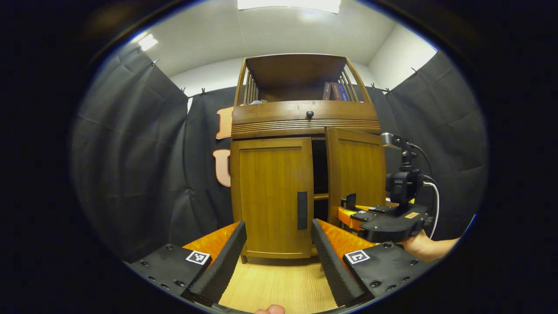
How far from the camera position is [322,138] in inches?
18.34

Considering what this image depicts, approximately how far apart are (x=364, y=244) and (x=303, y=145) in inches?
15.93

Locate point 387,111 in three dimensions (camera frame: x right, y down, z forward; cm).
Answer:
(108.0, -53.6, 97.2)

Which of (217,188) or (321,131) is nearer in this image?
(321,131)

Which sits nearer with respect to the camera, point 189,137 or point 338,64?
point 338,64

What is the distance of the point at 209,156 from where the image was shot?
1021 millimetres

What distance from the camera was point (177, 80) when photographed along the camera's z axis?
5.984 ft

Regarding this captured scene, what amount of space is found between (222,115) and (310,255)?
117.6cm

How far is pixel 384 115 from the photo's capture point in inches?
38.22

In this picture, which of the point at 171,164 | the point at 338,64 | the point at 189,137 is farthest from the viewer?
the point at 189,137

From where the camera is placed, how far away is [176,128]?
889 millimetres

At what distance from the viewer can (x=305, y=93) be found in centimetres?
85.5

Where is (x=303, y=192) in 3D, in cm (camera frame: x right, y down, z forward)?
(7.8, 11.5, 40.5)

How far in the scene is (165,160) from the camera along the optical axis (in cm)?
76.8

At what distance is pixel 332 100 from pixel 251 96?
47.3 cm

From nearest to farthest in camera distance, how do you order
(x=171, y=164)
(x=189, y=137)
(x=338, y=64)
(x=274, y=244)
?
(x=274, y=244)
(x=338, y=64)
(x=171, y=164)
(x=189, y=137)

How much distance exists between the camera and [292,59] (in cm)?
61.5

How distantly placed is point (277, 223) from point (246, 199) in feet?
0.47

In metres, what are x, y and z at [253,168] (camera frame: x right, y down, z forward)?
(-0.083, 0.036, 0.464)

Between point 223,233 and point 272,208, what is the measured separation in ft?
1.16

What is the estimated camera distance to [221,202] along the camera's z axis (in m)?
1.02

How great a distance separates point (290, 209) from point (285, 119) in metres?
0.35
